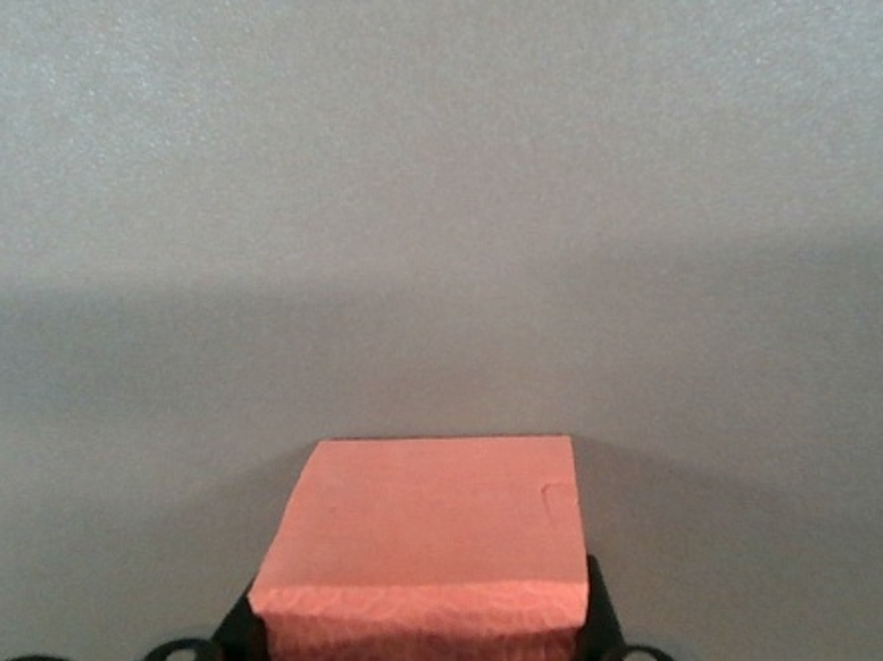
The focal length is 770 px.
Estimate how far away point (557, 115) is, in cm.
16.7
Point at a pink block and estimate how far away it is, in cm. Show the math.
Pixel: (420, 592)
Edges: (258, 614), (583, 614)
Size in pixels = 583 - 258 = 325 px
Actual size: about 5.5 cm
Depth = focal length * actual size / size in pixels = 770 * 5.5 / 325 = 13.0 cm
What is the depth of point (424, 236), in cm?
17.5
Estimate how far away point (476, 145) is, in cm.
17.0
